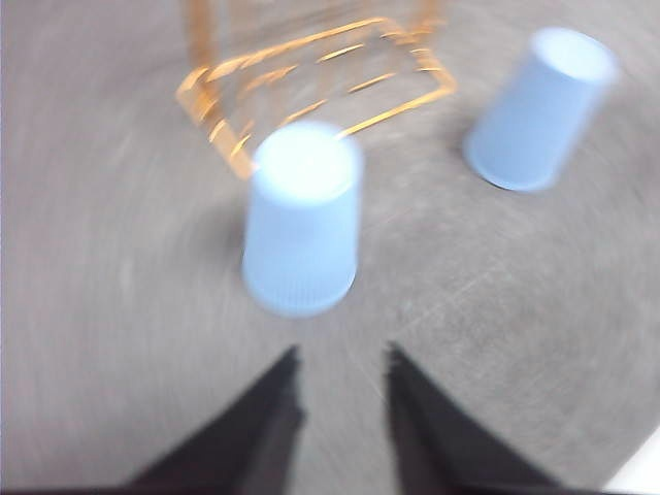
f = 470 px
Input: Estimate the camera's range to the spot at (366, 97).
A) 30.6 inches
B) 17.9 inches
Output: B) 17.9 inches
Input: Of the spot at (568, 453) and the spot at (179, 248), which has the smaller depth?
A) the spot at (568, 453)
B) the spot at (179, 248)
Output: A) the spot at (568, 453)
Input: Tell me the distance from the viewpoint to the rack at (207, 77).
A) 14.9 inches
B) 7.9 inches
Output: A) 14.9 inches
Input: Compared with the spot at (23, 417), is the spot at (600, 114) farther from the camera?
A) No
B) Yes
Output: B) Yes
